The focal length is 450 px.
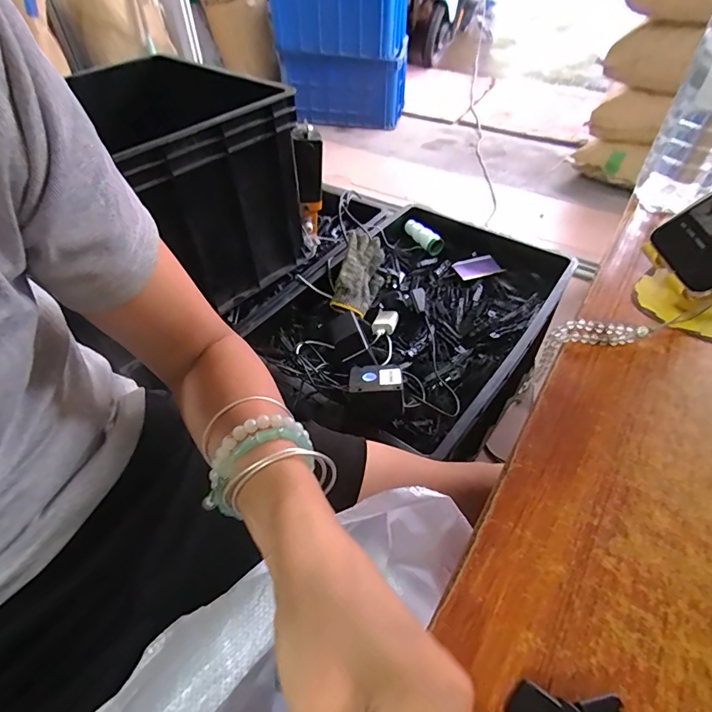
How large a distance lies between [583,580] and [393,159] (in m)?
1.989

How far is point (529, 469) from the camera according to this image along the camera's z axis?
27.8cm

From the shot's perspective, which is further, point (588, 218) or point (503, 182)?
point (503, 182)

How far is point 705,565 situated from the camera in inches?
9.42

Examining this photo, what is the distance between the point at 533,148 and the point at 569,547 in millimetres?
2111

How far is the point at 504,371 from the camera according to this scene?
2.348 feet

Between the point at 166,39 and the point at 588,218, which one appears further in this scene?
the point at 166,39

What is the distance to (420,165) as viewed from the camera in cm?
189.4

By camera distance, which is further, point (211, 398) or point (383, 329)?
point (383, 329)

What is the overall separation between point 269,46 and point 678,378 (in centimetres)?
269.6

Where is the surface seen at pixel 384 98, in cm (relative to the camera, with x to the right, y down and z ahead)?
(13.3, -120.1, 208.8)

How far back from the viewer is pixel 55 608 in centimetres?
31.6

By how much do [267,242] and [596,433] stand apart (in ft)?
2.157

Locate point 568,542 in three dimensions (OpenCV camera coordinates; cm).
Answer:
(11.8, 10.3, 24.7)

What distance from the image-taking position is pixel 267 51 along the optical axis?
2.373 m

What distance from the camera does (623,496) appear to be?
265 millimetres

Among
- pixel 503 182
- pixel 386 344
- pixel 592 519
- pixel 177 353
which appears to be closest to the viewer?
pixel 592 519

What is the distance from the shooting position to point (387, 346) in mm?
819

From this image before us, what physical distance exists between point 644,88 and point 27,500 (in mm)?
1935

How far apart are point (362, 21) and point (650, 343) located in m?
2.150

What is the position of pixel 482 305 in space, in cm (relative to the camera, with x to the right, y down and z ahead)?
(25.2, -10.1, 89.6)

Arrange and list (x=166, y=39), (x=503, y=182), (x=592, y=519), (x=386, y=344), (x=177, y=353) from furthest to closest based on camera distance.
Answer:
(x=166, y=39), (x=503, y=182), (x=386, y=344), (x=177, y=353), (x=592, y=519)

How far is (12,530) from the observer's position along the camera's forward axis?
9.82 inches
